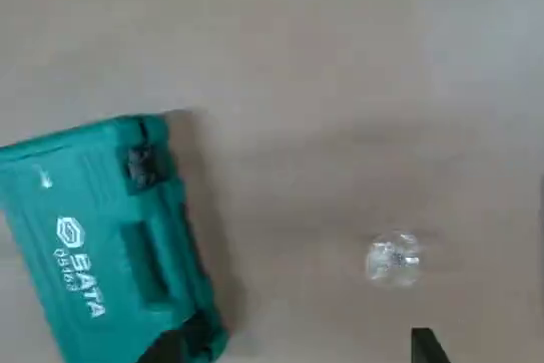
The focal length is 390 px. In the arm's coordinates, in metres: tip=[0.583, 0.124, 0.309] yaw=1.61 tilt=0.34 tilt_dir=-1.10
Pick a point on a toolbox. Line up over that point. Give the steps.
Toolbox: pixel (92, 194)
Where the gripper would land: (397, 178)
Error right in the picture ≈ -0.349 m
Error up in the picture ≈ -0.020 m
Picture right, in the arm's axes = (cos(yaw), sin(yaw)) = (cos(1.61), sin(1.61)) = (-0.039, 0.999)
Picture up, in the arm's axes = (-sin(yaw), cos(yaw)) = (-0.999, -0.039)
Move = error right · picture right + error up · picture up = -0.349 · (-0.039, 0.999) + (-0.020) · (-0.999, -0.039) = (0.034, -0.348) m
New position = tip + move = (0.583, 0.124) + (0.034, -0.348) = (0.617, -0.224) m
Length of the move = √(0.034² + (-0.348)²) = 0.350 m
Lined up already (within 0.02 m)? 0.350 ≥ 0.02, so no
